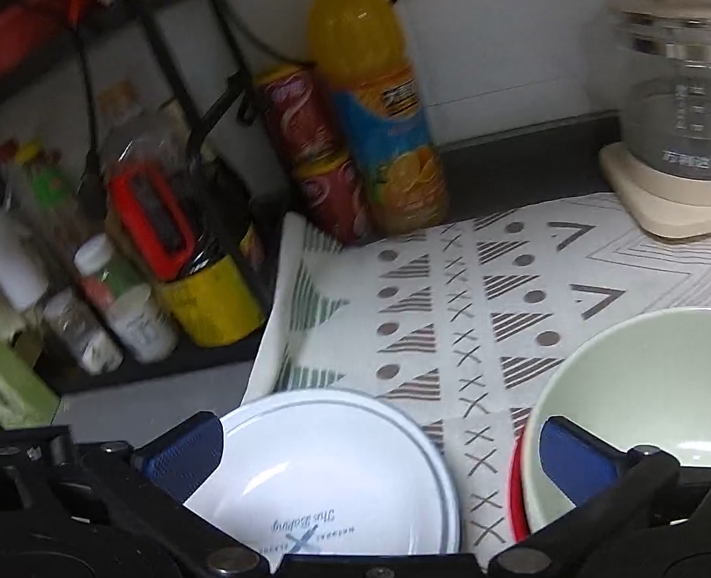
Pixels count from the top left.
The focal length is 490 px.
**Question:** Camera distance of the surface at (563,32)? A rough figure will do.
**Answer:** Approximately 17 inches.

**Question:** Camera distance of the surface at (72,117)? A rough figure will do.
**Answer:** Approximately 19 inches.

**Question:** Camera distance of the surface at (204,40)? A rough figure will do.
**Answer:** Approximately 17 inches.

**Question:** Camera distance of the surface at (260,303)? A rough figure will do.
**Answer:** Approximately 15 inches.

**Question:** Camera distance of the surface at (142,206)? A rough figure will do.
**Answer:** Approximately 14 inches.

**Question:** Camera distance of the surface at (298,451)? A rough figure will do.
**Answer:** Approximately 12 inches.

